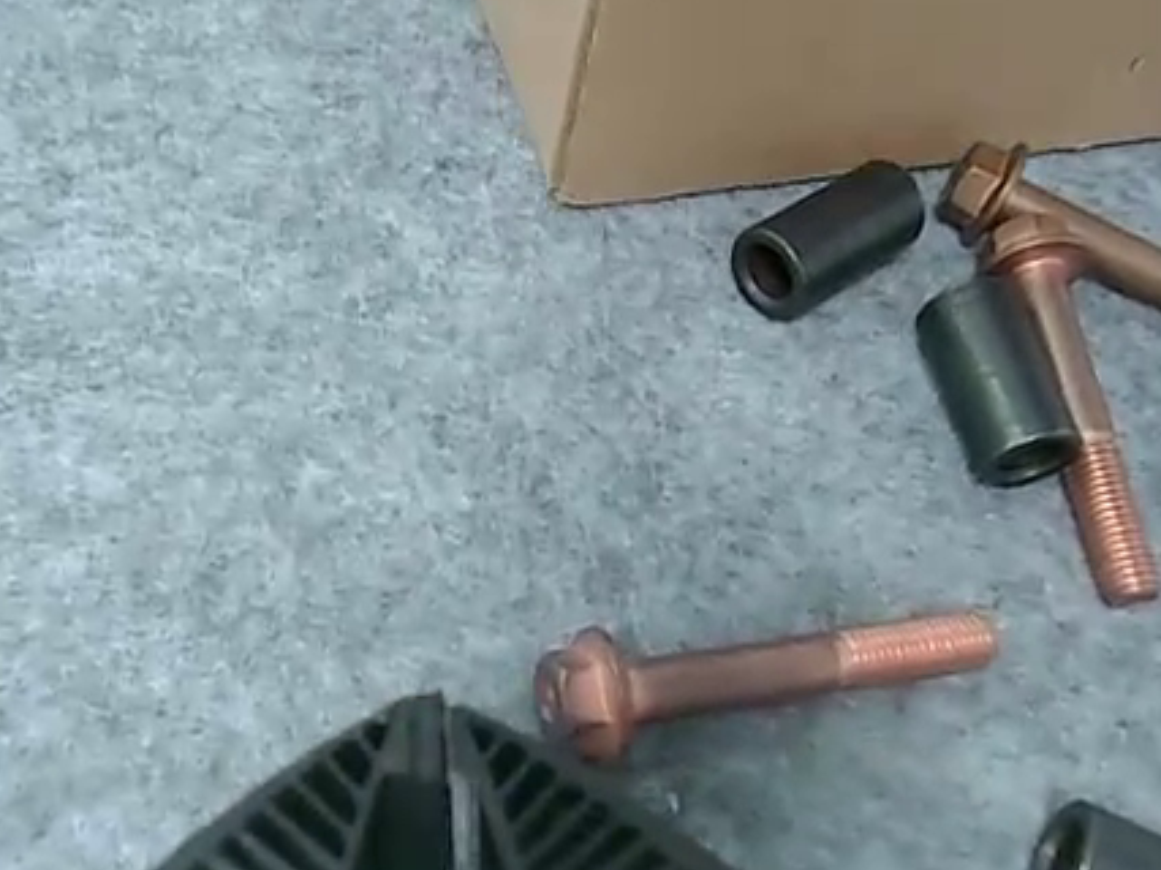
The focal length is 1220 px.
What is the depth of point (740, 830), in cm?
18.1
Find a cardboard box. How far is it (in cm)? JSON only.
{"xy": [708, 31], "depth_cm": 20.7}
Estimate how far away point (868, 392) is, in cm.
22.5
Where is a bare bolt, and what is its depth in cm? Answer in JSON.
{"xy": [1034, 251], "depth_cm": 22.7}
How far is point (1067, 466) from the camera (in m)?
0.217
